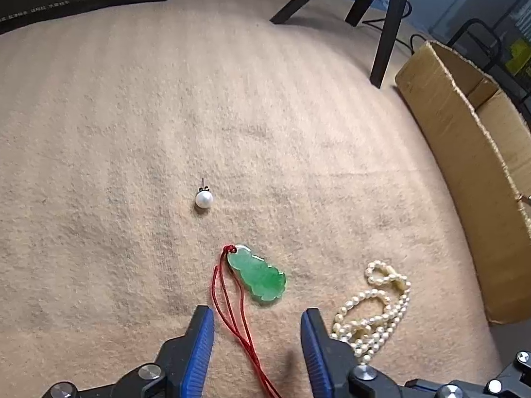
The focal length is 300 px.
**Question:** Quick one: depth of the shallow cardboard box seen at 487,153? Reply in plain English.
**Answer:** It's 16.1 centimeters away.

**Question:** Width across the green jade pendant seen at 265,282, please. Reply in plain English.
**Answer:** Something like 1.5 centimeters.

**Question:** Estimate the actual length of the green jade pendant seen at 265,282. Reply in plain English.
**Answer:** It's about 3.1 centimeters long.

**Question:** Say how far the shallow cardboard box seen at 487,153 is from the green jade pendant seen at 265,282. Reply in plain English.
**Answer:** Roughly 18.3 centimeters.

